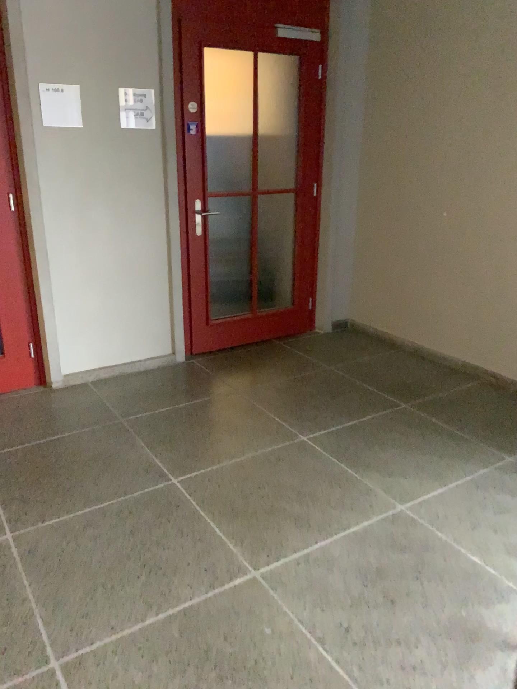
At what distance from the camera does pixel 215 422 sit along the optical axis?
10.1 feet

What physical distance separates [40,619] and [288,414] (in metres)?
1.69

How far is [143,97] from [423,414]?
95.9 inches

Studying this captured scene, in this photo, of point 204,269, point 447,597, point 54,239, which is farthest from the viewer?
point 204,269

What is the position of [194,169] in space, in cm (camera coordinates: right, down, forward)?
(-41, -107, 363)

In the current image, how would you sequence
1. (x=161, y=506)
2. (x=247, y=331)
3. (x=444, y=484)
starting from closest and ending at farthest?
(x=161, y=506), (x=444, y=484), (x=247, y=331)

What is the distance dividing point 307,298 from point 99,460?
7.43 feet

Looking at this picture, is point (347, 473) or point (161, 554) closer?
point (161, 554)

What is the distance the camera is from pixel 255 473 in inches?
102

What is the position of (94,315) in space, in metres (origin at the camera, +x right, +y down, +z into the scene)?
(-1.01, -0.14, 3.51)

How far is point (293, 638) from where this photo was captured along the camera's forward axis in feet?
5.68

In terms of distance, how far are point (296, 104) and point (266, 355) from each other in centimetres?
179

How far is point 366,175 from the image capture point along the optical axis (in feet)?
13.9

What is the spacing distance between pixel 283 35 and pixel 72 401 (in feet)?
8.85

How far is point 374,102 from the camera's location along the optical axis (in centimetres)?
403

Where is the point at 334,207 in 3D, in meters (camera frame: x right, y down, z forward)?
(0.59, -1.00, 4.38)

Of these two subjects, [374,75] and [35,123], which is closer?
[35,123]

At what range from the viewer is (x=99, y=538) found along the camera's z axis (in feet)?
7.08

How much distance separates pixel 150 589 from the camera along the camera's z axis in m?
1.91

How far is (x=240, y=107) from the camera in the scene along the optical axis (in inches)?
172

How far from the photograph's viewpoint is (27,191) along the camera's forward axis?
3.12m

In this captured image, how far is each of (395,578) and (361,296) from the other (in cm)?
280

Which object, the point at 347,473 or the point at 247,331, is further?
the point at 247,331
